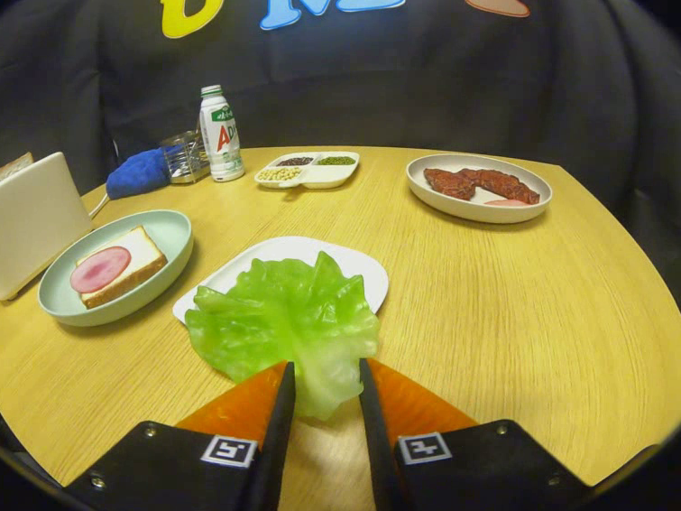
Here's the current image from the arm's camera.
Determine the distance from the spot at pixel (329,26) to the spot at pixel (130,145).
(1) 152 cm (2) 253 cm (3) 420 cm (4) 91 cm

(4)

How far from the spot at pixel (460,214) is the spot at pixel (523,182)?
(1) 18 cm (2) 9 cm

(1)

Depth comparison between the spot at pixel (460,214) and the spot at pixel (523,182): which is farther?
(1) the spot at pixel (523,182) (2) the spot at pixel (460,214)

(1)

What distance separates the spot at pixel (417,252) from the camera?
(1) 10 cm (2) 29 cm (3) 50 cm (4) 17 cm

(2)

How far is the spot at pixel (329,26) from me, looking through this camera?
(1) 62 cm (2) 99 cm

(1)

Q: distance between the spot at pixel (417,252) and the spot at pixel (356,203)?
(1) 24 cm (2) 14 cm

(2)

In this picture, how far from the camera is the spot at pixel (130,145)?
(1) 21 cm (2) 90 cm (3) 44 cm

(2)

